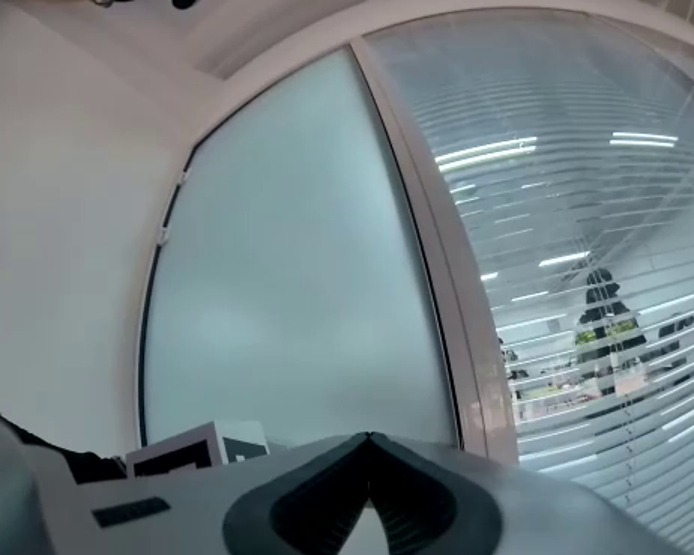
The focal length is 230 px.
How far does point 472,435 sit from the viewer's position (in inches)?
6.74

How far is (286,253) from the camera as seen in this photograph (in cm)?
43.2

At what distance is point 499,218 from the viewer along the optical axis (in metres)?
0.253

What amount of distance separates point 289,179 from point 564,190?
0.519m

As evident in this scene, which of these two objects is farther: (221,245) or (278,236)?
(221,245)

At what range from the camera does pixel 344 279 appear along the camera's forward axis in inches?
13.77

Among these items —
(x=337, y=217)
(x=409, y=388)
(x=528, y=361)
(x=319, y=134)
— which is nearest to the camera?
(x=528, y=361)

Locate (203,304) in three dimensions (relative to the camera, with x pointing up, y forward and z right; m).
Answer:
(-0.055, 0.525, -0.360)

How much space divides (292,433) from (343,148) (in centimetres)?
55.2

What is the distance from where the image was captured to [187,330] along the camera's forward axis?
1.753ft

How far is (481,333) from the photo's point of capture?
0.682 feet

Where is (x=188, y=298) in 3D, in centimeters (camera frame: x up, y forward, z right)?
(-4.3, 57.7, -44.4)

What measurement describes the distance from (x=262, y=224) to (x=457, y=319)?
44.8 centimetres

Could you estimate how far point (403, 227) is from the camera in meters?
0.336

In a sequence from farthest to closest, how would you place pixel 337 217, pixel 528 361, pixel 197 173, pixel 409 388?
pixel 197 173, pixel 337 217, pixel 409 388, pixel 528 361

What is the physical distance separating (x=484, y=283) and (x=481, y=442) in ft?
0.578

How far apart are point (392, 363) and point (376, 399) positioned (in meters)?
0.053

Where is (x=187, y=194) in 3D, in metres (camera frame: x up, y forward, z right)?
(0.377, 0.893, -0.687)

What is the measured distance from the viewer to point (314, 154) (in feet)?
1.688

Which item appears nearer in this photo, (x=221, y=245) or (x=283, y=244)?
(x=283, y=244)

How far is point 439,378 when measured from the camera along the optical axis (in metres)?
0.236

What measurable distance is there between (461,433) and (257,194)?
2.091 ft

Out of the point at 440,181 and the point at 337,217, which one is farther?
the point at 337,217
